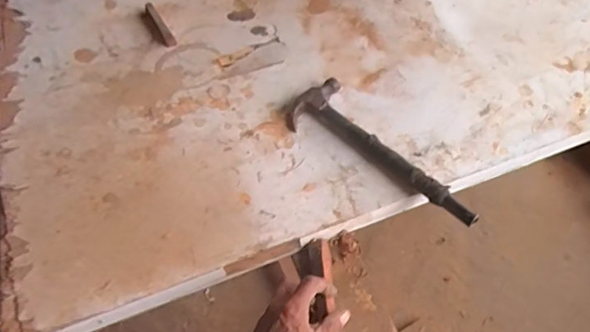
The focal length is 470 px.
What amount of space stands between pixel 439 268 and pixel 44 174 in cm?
114.1

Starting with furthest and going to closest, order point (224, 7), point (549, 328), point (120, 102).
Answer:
1. point (549, 328)
2. point (224, 7)
3. point (120, 102)

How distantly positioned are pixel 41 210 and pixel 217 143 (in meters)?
0.240

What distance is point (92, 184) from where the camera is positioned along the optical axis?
720mm

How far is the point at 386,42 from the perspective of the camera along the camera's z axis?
0.847 meters

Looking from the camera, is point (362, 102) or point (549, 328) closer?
point (362, 102)

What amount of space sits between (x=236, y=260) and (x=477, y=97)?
0.460 m

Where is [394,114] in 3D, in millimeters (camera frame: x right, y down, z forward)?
(161, -83, 744)

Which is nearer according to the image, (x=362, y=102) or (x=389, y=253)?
(x=362, y=102)

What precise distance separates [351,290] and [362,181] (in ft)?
0.510

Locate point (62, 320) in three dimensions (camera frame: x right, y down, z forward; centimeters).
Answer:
(-25.8, 17.8, 59.5)

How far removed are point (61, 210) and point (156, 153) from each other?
0.453 feet

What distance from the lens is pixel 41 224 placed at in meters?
0.688

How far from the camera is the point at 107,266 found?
24.97 inches

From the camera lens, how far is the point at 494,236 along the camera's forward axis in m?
1.516

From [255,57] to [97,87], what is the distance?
0.824 feet

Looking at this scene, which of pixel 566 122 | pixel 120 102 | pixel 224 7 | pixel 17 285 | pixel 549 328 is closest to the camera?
pixel 17 285

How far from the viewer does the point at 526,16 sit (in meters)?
0.868

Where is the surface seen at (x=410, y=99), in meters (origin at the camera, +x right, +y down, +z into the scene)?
(0.192, -0.109, 0.759)

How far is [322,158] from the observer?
705mm

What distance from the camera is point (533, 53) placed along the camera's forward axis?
0.805 meters

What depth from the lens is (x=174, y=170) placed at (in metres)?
0.715
